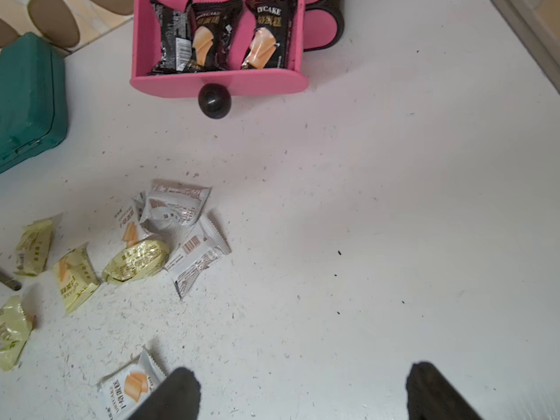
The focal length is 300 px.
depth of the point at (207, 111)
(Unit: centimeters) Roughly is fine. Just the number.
29
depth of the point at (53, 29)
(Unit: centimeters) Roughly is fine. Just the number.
52
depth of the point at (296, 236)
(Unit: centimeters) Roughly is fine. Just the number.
35
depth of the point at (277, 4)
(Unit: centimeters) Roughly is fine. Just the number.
28
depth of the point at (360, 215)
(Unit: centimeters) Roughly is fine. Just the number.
33
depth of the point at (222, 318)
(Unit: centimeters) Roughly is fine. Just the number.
34
